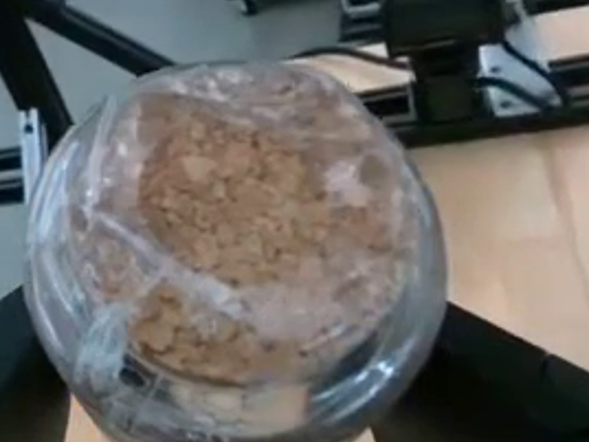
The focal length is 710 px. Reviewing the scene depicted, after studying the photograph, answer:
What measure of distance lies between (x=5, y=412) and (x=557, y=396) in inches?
2.03

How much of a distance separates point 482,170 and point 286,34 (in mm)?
2029

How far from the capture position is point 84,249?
6.1 centimetres

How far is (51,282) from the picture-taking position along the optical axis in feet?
0.205

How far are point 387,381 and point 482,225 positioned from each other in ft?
1.693

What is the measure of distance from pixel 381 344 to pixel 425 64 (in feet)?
1.892

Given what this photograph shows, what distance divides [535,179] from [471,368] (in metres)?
0.543

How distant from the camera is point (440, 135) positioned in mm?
640

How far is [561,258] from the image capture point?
1.745 feet

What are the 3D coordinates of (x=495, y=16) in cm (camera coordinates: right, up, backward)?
(14.8, 15.7, -57.4)

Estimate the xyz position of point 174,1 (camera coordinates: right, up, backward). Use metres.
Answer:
(-0.514, 0.946, -2.974)

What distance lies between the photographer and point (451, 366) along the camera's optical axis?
8.2 centimetres

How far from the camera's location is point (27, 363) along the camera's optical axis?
0.072m

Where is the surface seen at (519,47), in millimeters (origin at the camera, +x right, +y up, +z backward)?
(192, 154, -669)

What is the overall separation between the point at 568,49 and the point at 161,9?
2485 millimetres

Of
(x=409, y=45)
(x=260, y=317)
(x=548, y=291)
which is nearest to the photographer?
(x=260, y=317)

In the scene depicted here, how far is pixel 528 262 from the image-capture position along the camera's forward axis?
21.03 inches

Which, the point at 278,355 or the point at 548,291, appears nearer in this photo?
the point at 278,355

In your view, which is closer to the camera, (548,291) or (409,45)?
(548,291)

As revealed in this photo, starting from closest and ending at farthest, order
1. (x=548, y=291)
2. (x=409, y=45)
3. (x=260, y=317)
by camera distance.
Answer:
(x=260, y=317) → (x=548, y=291) → (x=409, y=45)

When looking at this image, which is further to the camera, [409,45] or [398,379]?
[409,45]

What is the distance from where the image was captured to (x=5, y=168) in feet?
2.435

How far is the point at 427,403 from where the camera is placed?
8.7 centimetres
